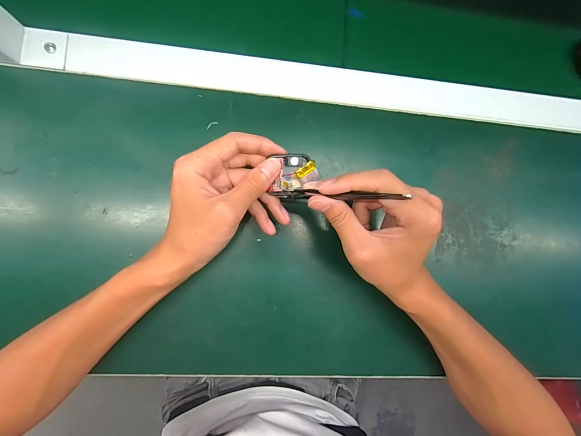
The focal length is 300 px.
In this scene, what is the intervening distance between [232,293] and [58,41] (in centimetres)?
31.0

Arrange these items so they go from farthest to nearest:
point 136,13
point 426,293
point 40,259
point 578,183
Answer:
1. point 136,13
2. point 578,183
3. point 40,259
4. point 426,293

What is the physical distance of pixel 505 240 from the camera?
35.4cm

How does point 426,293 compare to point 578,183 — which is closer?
point 426,293

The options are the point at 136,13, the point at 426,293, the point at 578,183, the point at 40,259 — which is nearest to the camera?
the point at 426,293

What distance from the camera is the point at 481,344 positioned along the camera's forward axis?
0.931 ft

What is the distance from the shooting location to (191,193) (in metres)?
0.238

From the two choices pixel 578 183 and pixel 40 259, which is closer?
pixel 40 259

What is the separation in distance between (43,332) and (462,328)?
362 mm

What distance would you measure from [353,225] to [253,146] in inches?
4.33

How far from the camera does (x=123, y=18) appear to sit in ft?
2.399

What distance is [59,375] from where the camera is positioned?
0.249 meters

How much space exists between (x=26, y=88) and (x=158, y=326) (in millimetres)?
274

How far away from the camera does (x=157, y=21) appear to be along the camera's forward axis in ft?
2.562

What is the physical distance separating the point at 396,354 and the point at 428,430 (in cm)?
99.8

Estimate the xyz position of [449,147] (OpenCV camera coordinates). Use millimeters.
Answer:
(184, -82, 346)

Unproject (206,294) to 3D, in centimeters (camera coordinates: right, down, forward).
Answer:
(-8.8, 8.0, 31.1)

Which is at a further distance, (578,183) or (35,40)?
(578,183)

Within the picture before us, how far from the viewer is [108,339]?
0.868 ft

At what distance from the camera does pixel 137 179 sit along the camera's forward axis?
1.007 feet

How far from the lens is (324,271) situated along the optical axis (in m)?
0.331

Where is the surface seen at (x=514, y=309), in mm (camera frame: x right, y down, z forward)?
(268, 109, 358)

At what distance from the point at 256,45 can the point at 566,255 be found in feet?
2.903
